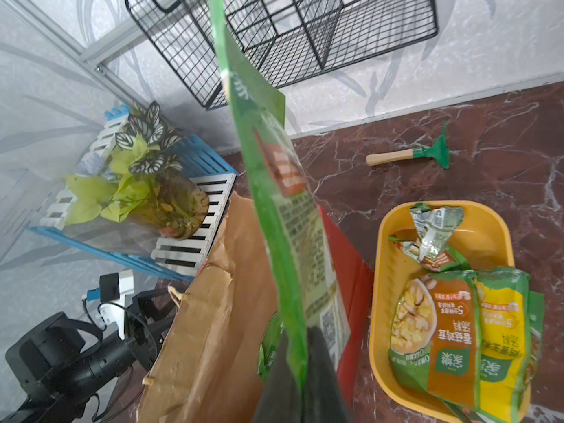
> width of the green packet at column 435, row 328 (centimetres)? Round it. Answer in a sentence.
Measured across, the green packet at column 435, row 328 comes to 12 cm.
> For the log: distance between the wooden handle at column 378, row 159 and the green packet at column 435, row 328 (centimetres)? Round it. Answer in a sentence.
The Euclidean distance from the wooden handle at column 378, row 159 to the green packet at column 435, row 328 measures 30 cm.
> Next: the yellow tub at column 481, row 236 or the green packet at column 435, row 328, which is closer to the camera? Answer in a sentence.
From the camera's viewpoint, the closer of the yellow tub at column 481, row 236 and the green packet at column 435, row 328 is the green packet.
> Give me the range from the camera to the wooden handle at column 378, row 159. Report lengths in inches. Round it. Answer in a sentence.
The camera sees the wooden handle at column 378, row 159 at a depth of 22 in.
